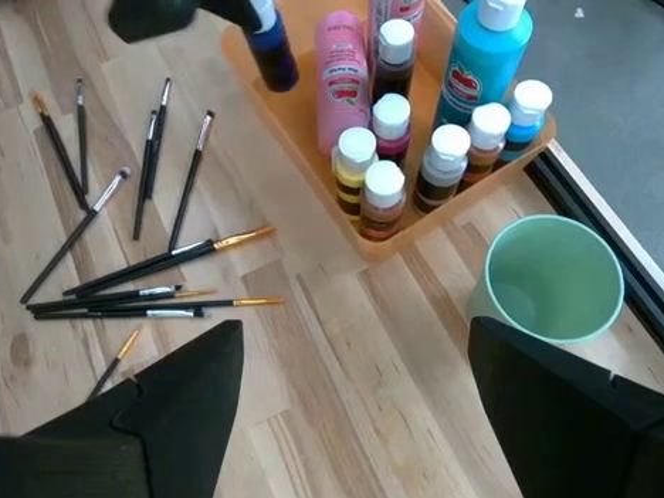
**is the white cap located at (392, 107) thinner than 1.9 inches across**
yes

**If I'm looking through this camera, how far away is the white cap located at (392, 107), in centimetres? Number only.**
33.4

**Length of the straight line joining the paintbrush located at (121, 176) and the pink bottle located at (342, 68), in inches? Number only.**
9.2

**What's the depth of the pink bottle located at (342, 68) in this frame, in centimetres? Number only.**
41.1

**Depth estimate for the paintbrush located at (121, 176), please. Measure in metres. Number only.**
0.443

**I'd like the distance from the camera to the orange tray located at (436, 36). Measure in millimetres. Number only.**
432

